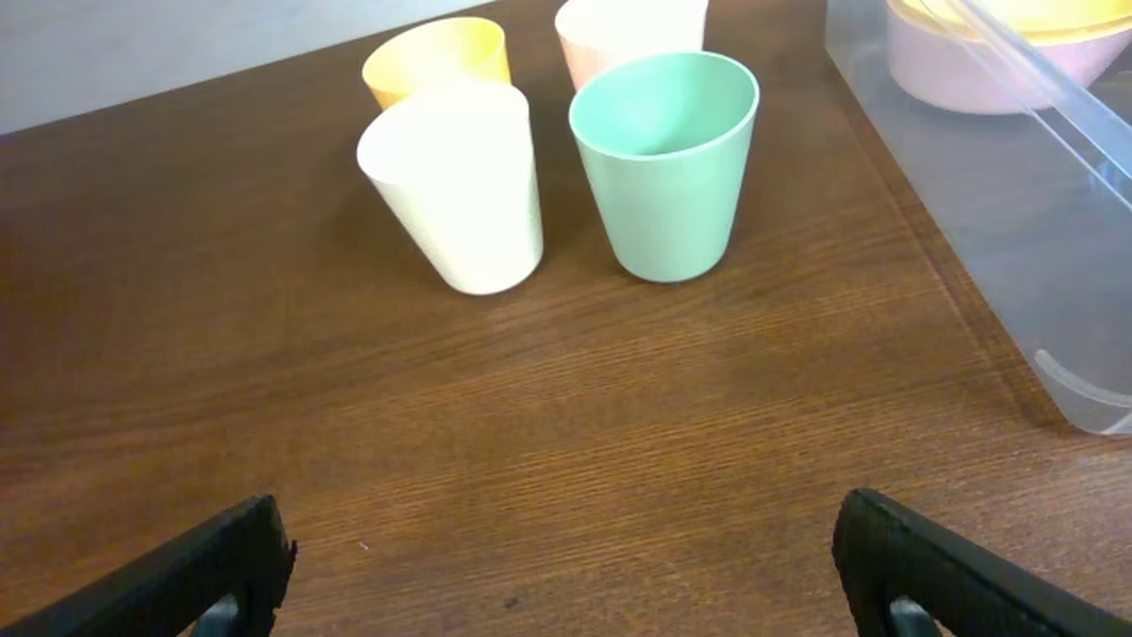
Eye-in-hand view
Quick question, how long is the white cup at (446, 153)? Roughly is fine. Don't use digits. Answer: ten centimetres
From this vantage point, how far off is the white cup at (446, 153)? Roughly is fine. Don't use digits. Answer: twenty-eight centimetres
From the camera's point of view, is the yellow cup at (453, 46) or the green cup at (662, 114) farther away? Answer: the yellow cup
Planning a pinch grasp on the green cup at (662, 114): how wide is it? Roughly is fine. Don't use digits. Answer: six centimetres
